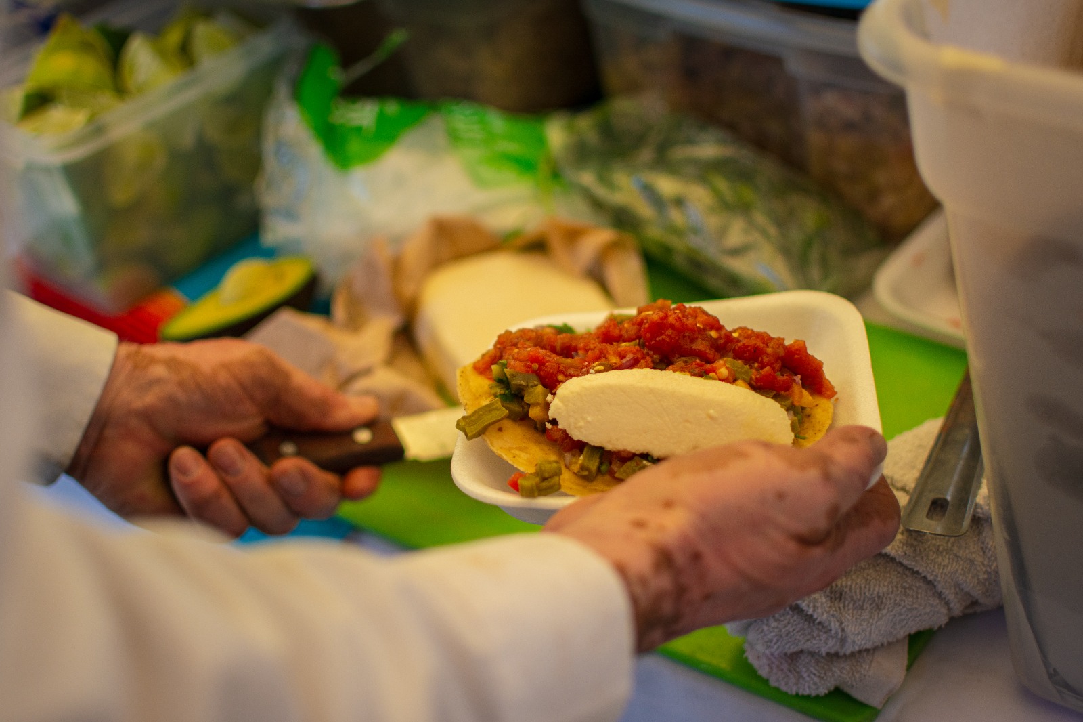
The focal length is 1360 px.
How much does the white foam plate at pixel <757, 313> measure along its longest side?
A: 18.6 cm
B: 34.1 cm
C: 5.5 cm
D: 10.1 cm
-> A
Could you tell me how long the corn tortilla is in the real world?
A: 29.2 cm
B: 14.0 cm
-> B
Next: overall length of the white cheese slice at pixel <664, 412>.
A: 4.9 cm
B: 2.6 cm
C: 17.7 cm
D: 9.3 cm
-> D
